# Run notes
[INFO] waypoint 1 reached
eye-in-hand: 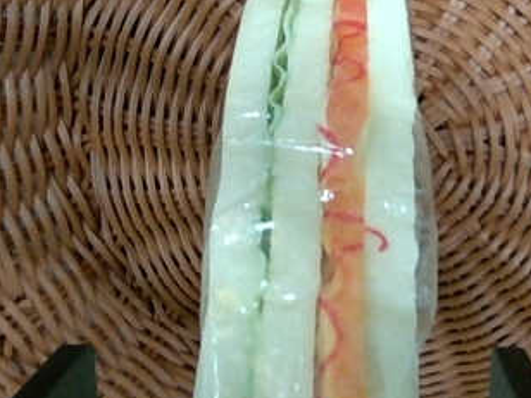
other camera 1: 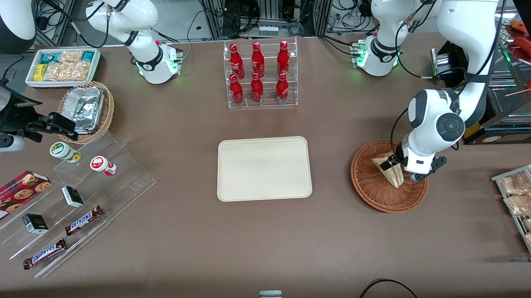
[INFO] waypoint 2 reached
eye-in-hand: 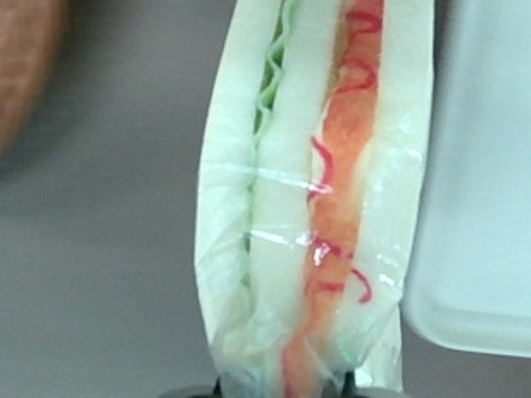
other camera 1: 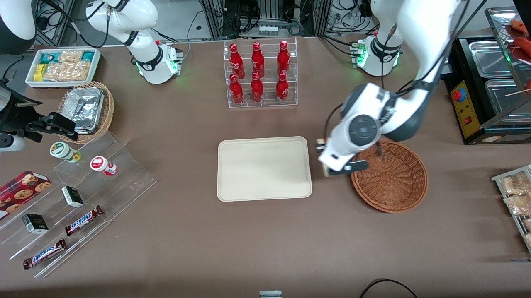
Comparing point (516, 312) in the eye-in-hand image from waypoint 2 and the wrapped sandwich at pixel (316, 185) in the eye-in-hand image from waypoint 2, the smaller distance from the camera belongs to the wrapped sandwich at pixel (316, 185) in the eye-in-hand image from waypoint 2.
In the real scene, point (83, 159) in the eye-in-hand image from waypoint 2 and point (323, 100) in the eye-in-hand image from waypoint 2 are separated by 22cm, point to point.
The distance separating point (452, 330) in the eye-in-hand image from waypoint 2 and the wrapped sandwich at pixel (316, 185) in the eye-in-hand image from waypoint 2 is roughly 25cm.
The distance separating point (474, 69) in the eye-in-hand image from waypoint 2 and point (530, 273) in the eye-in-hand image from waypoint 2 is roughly 12cm.
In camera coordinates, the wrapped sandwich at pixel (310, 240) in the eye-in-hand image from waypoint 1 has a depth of 16cm.
